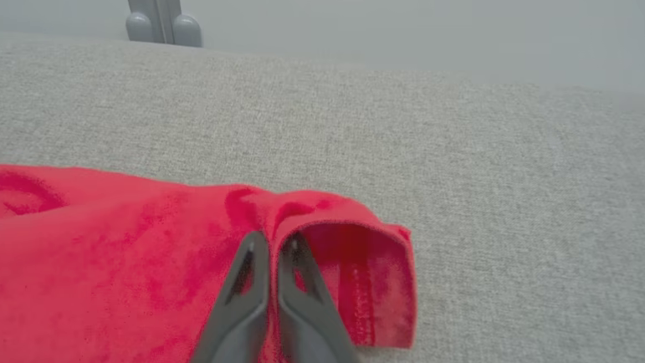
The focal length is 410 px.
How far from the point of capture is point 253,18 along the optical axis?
0.585 m

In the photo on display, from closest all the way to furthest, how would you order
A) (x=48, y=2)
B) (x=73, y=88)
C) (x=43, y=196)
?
1. (x=43, y=196)
2. (x=73, y=88)
3. (x=48, y=2)

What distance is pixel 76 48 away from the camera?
277 mm

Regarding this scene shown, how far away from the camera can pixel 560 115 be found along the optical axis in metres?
0.286

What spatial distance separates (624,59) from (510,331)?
0.604 m

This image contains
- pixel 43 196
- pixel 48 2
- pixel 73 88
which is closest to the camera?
pixel 43 196

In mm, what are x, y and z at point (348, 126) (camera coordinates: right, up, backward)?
(14, 31, -242)

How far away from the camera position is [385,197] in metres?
0.205

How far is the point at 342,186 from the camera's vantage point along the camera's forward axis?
207 mm

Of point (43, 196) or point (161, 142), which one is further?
point (161, 142)

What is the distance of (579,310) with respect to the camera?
178mm

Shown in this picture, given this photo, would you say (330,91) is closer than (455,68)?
Yes

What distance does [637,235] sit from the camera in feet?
0.700

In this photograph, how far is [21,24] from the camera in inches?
22.80

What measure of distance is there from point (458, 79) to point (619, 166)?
0.359ft

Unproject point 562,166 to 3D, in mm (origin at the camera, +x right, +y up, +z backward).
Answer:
(127, 8, -242)

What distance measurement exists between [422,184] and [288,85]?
110mm

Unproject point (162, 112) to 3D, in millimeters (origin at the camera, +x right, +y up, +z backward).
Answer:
(-92, 40, -231)

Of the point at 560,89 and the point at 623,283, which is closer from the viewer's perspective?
the point at 623,283

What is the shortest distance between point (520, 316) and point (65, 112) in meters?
0.246

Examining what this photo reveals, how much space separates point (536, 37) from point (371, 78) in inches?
16.17

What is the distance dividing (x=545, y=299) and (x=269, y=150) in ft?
0.458

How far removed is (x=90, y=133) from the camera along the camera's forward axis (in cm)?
20.9
